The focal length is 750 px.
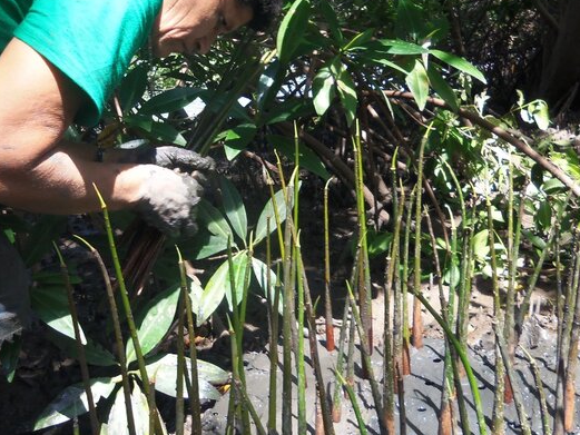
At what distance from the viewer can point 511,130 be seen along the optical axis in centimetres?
230

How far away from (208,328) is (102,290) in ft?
1.10

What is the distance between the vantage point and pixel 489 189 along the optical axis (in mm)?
2223

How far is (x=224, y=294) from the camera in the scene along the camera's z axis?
1.68 m

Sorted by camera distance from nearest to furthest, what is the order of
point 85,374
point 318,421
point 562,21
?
point 85,374
point 318,421
point 562,21

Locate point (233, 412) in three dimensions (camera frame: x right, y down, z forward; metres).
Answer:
(-0.09, 0.30, 1.15)

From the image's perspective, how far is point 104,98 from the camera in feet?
3.54

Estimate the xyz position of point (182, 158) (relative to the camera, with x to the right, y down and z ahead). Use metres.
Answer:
(-0.22, -0.12, 1.53)

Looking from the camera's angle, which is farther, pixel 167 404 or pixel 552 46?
pixel 552 46

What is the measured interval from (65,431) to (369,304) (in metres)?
0.80

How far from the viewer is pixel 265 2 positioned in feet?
4.28

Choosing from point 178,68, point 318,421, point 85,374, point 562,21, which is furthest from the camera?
point 562,21

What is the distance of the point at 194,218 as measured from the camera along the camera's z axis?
147 cm

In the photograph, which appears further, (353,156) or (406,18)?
(353,156)

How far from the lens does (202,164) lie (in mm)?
1564

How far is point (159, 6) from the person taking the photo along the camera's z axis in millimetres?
1199

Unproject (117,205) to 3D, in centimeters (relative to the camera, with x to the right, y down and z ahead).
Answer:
(-31, -2, 132)

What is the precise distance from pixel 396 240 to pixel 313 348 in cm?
27

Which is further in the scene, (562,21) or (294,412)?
(562,21)

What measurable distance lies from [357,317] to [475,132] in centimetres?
96

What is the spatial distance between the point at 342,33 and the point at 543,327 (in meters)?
0.95

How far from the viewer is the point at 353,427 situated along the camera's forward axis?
1.69 m

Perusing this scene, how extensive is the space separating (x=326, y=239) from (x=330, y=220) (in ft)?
4.10
